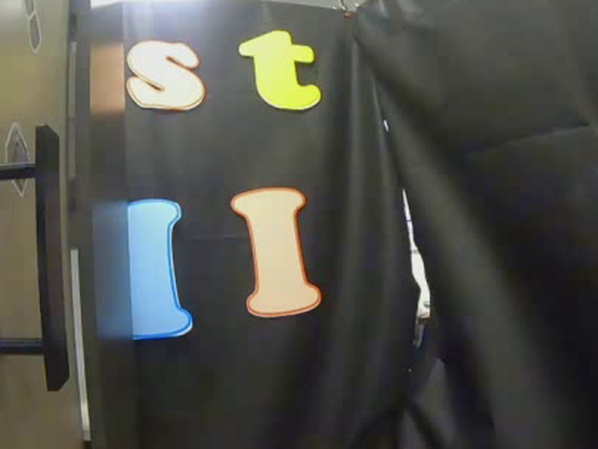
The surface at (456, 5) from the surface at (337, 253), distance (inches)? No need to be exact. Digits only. 27
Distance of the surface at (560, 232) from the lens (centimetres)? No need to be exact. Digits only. 69
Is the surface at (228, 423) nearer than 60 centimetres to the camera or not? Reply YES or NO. NO.
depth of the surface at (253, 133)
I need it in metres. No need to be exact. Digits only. 1.06
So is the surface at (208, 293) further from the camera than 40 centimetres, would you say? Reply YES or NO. YES.
